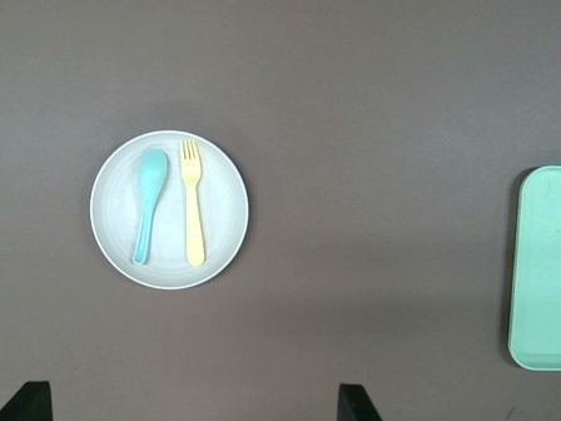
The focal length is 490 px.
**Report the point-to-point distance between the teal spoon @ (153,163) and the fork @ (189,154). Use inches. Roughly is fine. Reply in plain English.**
The distance from the teal spoon @ (153,163) to the fork @ (189,154) is 2 inches.

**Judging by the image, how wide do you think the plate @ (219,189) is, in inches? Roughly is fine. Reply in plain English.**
The real-world width of the plate @ (219,189) is close to 8 inches.

